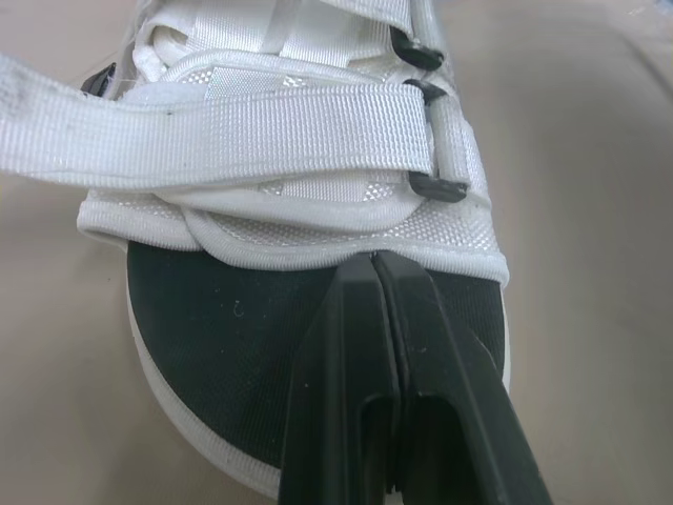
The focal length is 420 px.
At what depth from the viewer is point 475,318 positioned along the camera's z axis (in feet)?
0.33

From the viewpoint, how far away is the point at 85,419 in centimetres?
10.1

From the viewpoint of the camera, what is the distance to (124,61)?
0.458 ft

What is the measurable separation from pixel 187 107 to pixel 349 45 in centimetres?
5.2

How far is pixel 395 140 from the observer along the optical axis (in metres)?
0.10

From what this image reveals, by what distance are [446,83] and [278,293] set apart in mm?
72

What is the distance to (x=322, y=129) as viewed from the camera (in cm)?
9.5

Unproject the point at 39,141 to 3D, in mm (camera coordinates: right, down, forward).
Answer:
(-60, -22, 82)

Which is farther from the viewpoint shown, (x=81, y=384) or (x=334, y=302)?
(x=81, y=384)

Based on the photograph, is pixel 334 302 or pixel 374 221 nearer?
pixel 334 302

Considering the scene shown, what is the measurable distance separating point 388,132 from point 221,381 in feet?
0.22

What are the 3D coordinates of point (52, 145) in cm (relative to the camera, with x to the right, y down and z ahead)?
(-5.9, -2.2, 8.4)

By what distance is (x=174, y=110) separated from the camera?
3.92 inches

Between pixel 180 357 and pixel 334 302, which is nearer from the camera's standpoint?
pixel 334 302

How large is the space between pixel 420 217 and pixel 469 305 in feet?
0.08

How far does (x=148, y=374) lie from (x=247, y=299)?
3.0 centimetres

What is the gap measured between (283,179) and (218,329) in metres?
0.04

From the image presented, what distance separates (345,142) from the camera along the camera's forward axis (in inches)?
3.70

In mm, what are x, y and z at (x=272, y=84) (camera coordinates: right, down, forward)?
(-19, -48, 118)

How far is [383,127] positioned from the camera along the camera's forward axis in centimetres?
9.5

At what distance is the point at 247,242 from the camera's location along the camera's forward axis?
0.324 ft
